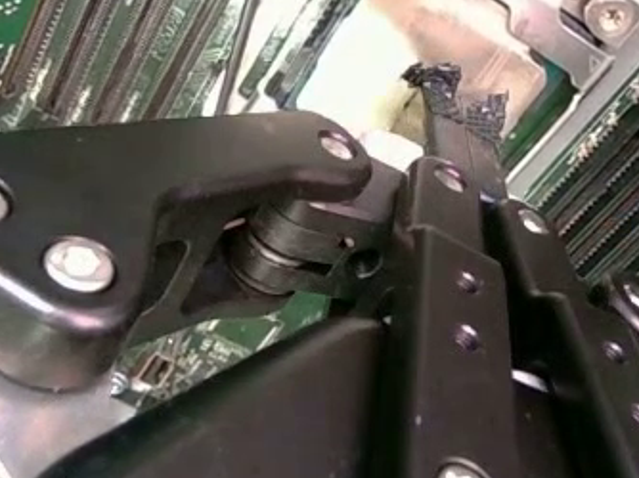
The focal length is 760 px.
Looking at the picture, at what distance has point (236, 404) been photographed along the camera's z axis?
0.230 feet

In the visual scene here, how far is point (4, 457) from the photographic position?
0.067m

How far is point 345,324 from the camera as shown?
0.288 feet

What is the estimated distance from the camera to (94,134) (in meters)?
0.090

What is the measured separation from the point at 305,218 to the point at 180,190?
2.4cm

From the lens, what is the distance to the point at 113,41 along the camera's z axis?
165mm

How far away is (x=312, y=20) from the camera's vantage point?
15.5 centimetres

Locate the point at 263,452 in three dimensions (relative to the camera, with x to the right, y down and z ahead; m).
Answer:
(-0.005, 0.018, 0.067)

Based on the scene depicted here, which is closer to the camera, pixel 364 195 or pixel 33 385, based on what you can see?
pixel 33 385

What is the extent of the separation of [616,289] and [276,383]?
0.067m

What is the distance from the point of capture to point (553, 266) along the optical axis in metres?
0.114

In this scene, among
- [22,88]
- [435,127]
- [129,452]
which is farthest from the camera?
[22,88]

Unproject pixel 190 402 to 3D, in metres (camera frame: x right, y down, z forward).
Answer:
(-0.011, 0.014, 0.070)

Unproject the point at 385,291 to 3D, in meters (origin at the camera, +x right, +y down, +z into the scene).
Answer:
(0.009, 0.007, 0.099)

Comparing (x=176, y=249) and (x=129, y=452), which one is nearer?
(x=129, y=452)

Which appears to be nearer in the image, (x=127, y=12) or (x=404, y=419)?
(x=404, y=419)

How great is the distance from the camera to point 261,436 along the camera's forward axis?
6.8cm

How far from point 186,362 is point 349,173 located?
13.5 cm

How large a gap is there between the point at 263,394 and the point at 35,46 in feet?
0.401

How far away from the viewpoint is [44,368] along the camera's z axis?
0.070m

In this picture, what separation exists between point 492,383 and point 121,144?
0.050m

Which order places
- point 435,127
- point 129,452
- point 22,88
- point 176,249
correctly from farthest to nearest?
point 22,88 → point 435,127 → point 176,249 → point 129,452
